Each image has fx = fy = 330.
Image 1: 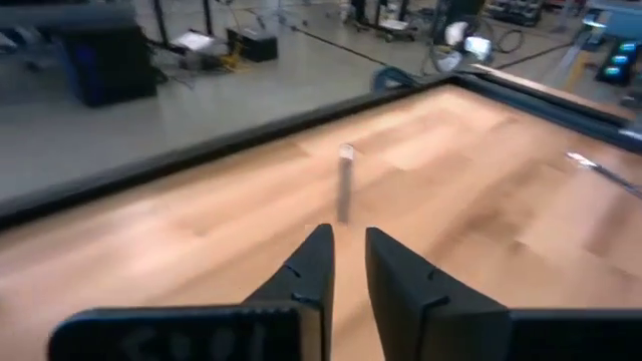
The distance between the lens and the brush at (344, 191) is 0.339 m.
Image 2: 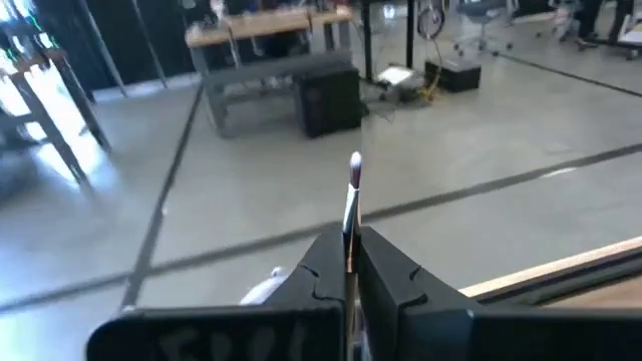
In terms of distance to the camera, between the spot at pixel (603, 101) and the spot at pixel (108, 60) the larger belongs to the spot at pixel (108, 60).
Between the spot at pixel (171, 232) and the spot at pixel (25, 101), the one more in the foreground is the spot at pixel (171, 232).
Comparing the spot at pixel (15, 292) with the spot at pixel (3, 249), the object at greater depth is the spot at pixel (3, 249).
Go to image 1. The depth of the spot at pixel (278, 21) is 4.125 m.
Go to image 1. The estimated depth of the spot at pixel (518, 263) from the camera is 0.280 m.
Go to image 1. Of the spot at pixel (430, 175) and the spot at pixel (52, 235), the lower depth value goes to the spot at pixel (52, 235).
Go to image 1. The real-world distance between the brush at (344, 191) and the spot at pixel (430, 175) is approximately 0.110 m.
